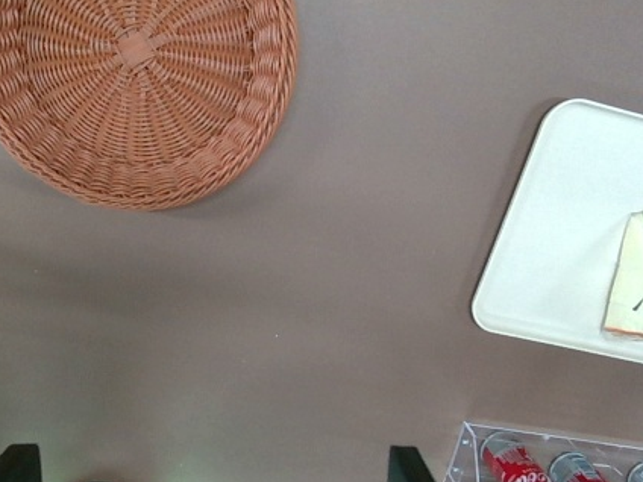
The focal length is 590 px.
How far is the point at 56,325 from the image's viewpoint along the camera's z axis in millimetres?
631

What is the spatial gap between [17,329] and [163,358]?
166mm

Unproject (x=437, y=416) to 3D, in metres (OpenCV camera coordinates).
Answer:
(0.141, 0.215, 0.728)

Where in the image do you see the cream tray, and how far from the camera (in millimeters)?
[563, 243], 674 millimeters

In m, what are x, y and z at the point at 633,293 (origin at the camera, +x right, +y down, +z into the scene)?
(0.334, 0.057, 0.666)

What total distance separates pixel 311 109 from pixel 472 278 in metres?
0.261

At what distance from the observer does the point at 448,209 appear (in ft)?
2.125

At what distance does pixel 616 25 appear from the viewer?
61.0 centimetres

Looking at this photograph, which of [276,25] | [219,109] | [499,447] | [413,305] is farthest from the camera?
[499,447]

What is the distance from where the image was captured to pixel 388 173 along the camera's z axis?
627mm

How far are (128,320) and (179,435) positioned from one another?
16.4 centimetres

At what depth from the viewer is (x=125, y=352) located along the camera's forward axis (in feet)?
2.137

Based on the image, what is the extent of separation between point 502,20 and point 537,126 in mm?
113

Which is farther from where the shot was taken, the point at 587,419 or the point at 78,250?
the point at 587,419

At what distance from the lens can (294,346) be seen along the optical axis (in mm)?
675

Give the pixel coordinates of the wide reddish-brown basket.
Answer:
(126,43)

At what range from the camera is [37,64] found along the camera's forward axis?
0.536 meters

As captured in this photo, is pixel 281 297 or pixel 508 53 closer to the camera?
pixel 508 53

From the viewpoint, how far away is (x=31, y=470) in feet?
0.446
